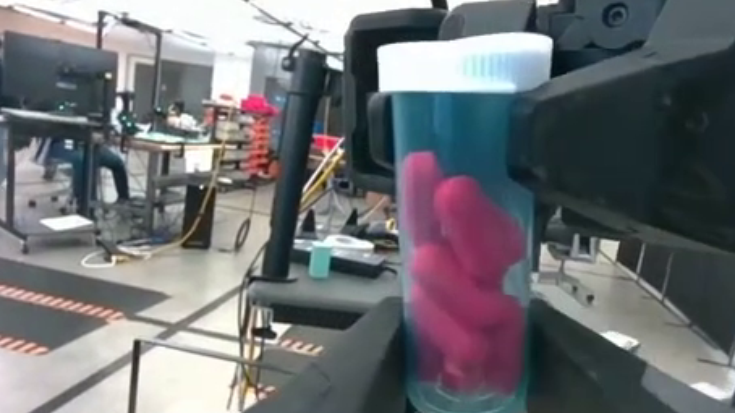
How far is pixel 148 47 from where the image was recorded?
510.8cm

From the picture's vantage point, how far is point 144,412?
7.241ft

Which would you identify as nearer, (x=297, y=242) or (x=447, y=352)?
(x=447, y=352)

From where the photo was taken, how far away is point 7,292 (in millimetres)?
3148

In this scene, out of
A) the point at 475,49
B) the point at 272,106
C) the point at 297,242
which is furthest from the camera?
the point at 272,106

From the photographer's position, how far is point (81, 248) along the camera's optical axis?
13.342ft

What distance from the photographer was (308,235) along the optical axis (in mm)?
1143

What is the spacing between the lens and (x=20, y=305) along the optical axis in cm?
301.1

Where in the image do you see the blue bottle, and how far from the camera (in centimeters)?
(463, 240), 8.2 centimeters

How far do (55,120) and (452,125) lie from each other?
4.472 meters

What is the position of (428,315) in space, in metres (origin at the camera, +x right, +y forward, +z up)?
(0.010, 0.088, -0.018)

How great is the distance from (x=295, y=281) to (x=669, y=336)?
3670 mm

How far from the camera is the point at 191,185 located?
15.030 ft

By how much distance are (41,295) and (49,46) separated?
178.4 centimetres

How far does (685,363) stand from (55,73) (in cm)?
471.1

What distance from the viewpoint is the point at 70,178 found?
173.30 inches

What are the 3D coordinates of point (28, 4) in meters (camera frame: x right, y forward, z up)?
(-3.056, 5.100, 1.829)

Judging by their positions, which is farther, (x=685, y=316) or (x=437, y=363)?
(x=685, y=316)
